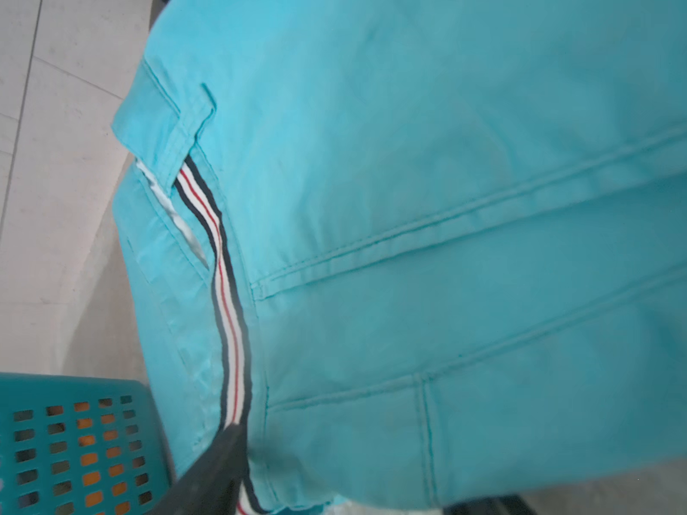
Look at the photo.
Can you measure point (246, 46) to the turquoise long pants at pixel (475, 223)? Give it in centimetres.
~10.9 centimetres.

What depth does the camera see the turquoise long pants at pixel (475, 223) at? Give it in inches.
~2.9 inches.

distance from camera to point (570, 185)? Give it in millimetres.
~64 millimetres.

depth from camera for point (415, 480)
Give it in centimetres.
~7.4 centimetres.

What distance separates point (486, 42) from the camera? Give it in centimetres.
~7.5 centimetres.

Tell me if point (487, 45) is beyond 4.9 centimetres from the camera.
Yes.

